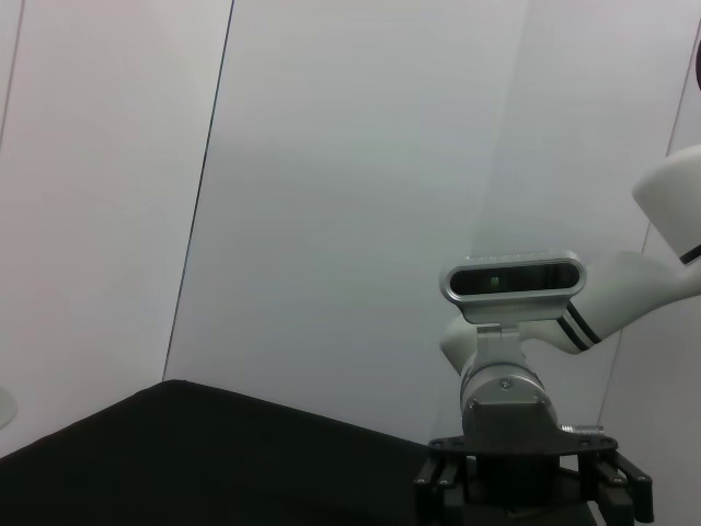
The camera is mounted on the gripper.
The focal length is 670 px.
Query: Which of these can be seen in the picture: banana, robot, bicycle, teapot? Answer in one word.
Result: Robot
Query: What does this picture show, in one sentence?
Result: A white robot arm with a silver camera and a black gripper is beside a black surface, with pale wall panels behind it.
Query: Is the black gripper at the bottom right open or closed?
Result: The gripper looks open, with its two jaws apart.
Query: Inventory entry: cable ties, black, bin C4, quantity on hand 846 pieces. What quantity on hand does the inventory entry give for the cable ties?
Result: The entry gives 846 pieces on hand.
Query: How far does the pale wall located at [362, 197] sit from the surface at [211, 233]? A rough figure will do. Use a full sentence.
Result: The actual distance between the surface at [211, 233] and the pale wall located at [362, 197] is close to 204 mm.
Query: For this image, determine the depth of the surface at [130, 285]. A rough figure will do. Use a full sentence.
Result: The range from the camera to the surface at [130, 285] is 788 mm.
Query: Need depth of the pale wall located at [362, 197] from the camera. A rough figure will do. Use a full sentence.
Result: The pale wall located at [362, 197] has a depth from the camera of 871 mm.
